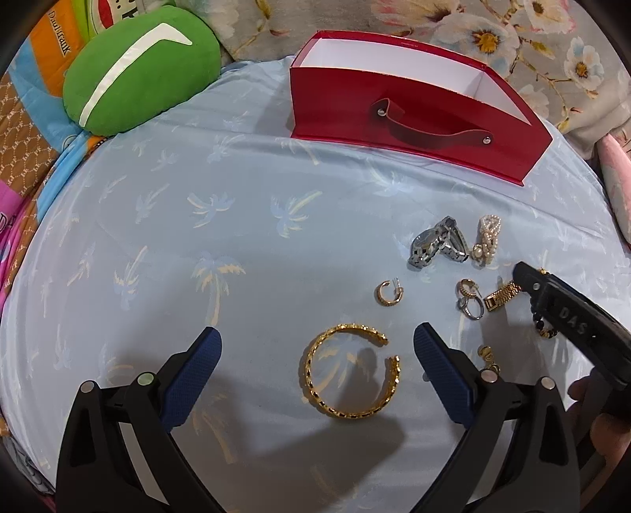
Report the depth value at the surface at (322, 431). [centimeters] 11.4
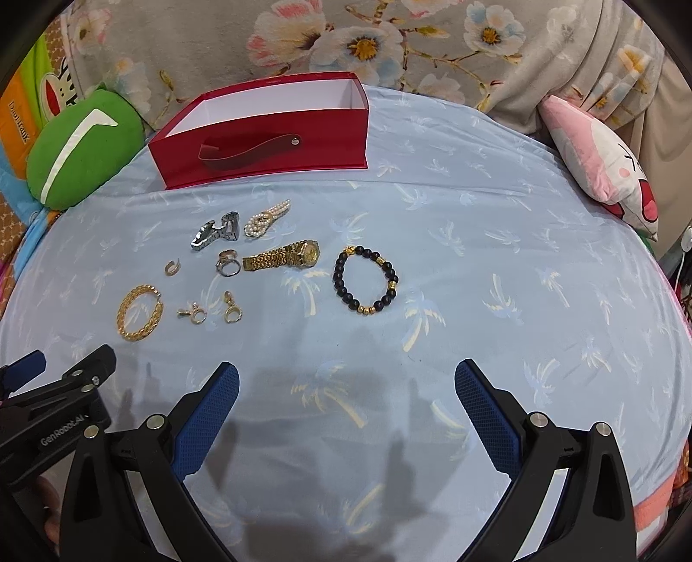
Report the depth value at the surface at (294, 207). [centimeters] 28.8
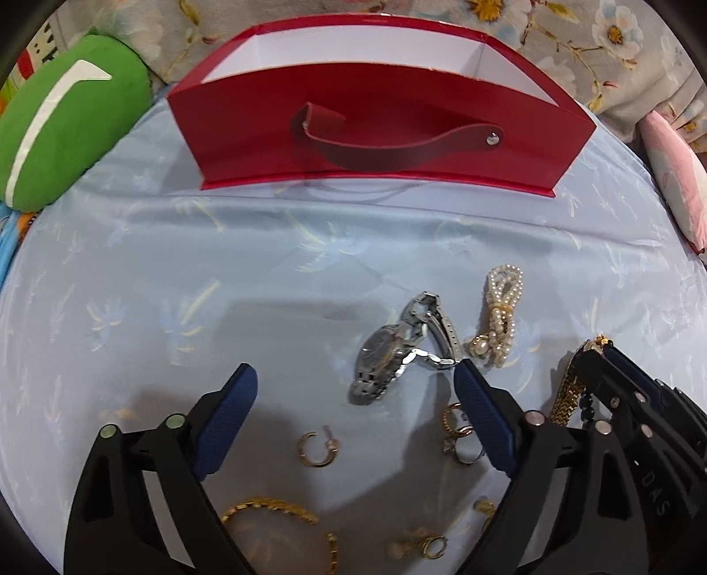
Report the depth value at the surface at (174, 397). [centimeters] 11.1
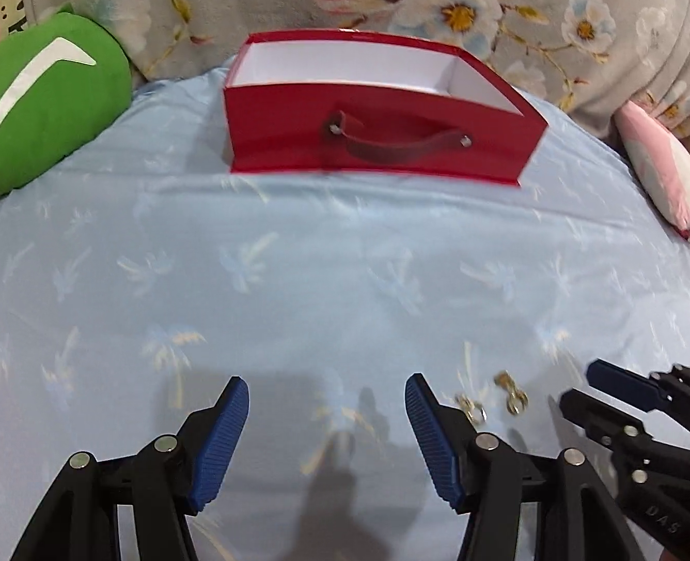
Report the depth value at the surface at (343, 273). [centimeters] 21.4
